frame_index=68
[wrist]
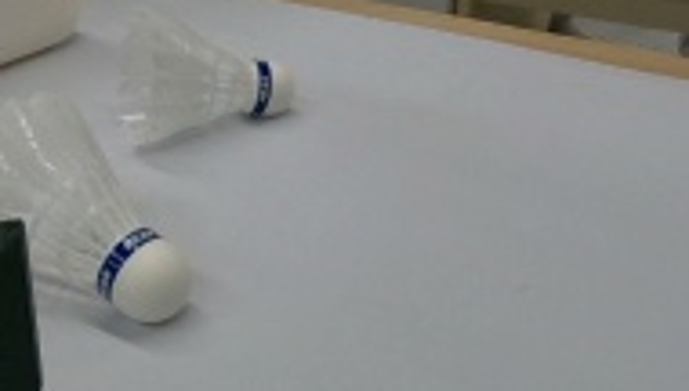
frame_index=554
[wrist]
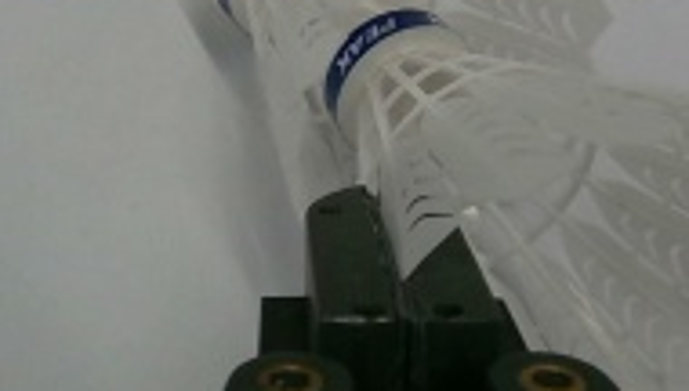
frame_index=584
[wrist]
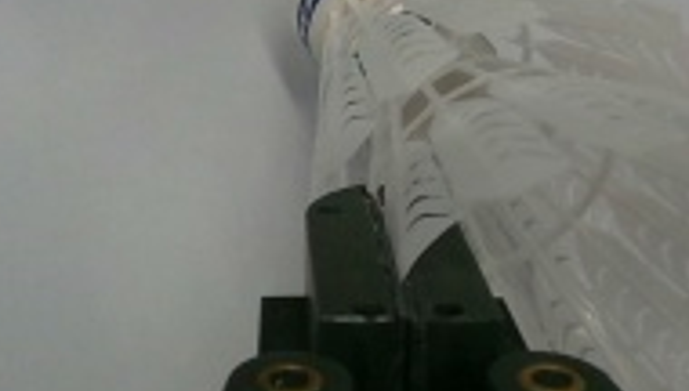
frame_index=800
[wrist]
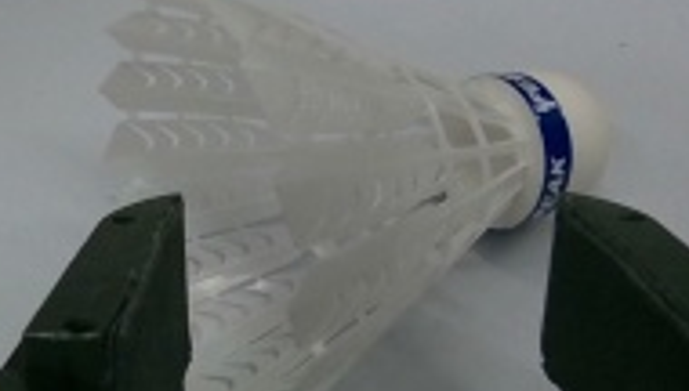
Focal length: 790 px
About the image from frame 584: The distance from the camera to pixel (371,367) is 0.077 meters.
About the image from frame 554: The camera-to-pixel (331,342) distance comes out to 0.077 meters.
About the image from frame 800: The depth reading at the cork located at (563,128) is 0.126 meters.
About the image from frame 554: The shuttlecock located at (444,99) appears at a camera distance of 0.102 meters.
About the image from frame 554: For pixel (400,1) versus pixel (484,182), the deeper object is pixel (400,1).
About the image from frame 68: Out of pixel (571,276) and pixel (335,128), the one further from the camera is pixel (335,128).
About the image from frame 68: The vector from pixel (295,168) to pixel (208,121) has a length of 0.055 meters.
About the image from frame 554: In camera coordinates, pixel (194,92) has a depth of 0.161 meters.
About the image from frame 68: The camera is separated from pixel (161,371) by 0.224 meters.
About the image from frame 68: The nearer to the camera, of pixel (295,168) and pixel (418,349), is pixel (418,349).
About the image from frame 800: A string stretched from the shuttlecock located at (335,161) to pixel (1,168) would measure 0.081 meters.
